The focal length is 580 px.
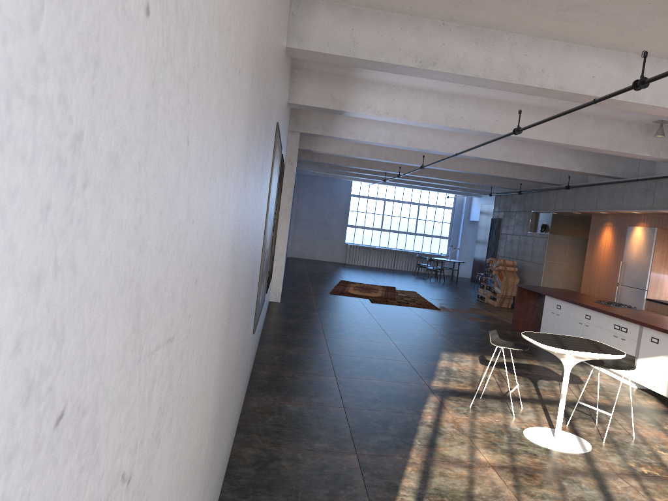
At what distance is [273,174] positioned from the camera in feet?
19.8

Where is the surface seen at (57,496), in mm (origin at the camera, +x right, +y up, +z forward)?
(-372, -289, 714)

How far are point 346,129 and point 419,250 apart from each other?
565 inches

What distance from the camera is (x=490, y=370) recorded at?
8.10m

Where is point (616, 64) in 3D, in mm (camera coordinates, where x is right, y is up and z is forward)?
(2753, 2115, 6164)

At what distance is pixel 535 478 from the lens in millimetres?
4539

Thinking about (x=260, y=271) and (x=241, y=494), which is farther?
(x=260, y=271)

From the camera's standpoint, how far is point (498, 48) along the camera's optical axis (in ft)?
19.7

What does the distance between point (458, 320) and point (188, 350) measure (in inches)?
438

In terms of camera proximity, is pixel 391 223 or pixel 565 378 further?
pixel 391 223

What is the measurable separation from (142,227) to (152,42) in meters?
0.30

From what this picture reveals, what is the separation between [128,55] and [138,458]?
2.55 ft

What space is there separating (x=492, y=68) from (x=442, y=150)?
589cm

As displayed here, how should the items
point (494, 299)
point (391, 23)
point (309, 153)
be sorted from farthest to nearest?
point (309, 153)
point (494, 299)
point (391, 23)

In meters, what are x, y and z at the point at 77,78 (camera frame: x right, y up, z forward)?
(-0.31, 0.20, 0.63)

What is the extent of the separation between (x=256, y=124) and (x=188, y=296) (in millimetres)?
1841

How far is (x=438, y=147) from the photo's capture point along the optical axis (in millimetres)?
11873

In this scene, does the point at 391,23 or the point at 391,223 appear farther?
the point at 391,223

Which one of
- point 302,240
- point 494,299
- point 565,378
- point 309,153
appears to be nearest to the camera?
point 565,378

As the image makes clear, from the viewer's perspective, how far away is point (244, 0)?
1.99 meters

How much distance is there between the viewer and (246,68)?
7.57 feet

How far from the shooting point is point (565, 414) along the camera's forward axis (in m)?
6.39

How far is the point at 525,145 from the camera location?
12.1 m
